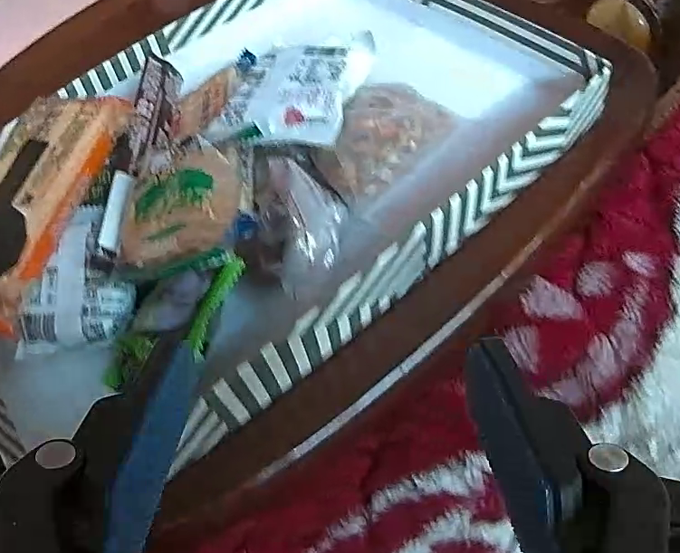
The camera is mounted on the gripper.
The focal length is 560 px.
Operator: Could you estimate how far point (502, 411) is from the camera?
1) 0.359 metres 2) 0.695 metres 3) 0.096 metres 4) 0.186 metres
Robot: 3
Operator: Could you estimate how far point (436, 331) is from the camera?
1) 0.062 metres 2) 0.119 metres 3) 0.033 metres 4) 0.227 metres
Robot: 4
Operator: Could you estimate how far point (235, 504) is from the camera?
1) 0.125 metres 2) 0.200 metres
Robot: 2
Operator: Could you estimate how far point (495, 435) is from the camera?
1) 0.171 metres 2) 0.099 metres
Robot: 2
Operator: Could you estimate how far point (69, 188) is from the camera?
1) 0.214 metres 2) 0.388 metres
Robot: 1
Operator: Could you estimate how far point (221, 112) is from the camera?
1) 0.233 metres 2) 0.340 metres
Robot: 1
